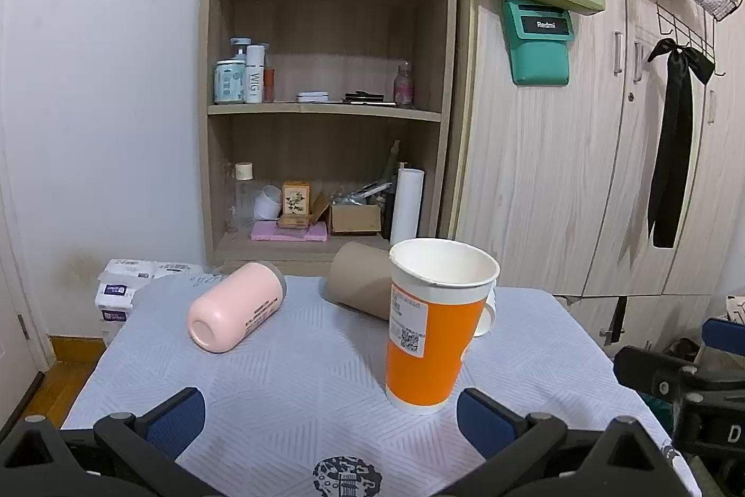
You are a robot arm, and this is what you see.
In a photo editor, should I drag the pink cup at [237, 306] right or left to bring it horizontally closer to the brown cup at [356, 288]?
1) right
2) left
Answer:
1
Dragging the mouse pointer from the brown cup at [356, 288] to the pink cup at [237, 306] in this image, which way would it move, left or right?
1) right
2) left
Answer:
2
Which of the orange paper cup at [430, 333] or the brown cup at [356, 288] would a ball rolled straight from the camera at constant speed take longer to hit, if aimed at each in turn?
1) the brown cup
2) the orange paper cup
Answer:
1
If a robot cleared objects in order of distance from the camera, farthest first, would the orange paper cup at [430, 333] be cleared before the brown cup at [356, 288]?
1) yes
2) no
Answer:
2
